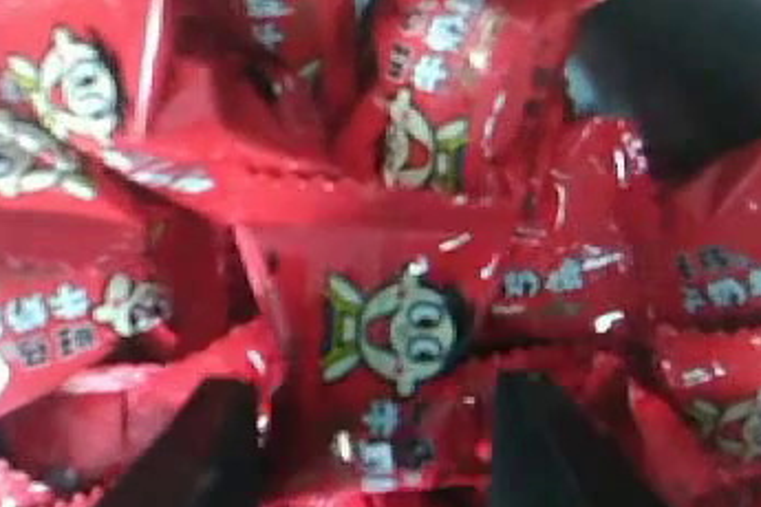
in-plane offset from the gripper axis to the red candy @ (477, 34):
right by 1 centimetre; up by 4 centimetres
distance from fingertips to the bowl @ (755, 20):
6 centimetres
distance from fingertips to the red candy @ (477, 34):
5 centimetres
